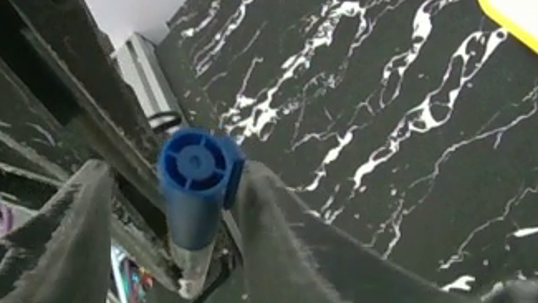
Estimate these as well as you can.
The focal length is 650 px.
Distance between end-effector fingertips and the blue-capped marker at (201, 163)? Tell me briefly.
The straight-line distance between the gripper tips and the blue-capped marker at (201, 163) is 0.027 m.
